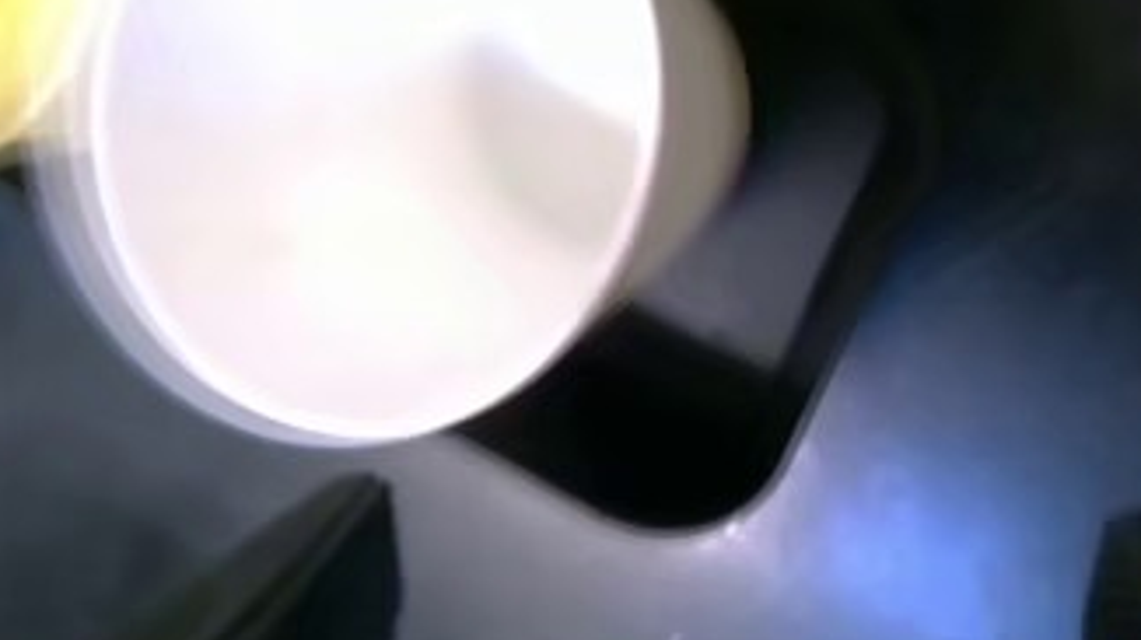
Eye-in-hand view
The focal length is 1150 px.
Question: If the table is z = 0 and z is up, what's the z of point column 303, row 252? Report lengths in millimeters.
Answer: 82

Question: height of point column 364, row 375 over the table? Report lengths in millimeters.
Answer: 86

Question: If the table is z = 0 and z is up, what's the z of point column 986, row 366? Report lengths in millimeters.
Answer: 0

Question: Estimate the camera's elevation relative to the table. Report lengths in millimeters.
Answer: 210

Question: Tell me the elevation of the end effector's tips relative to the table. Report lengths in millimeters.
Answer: 116

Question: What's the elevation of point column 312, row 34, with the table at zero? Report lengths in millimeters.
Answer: 78

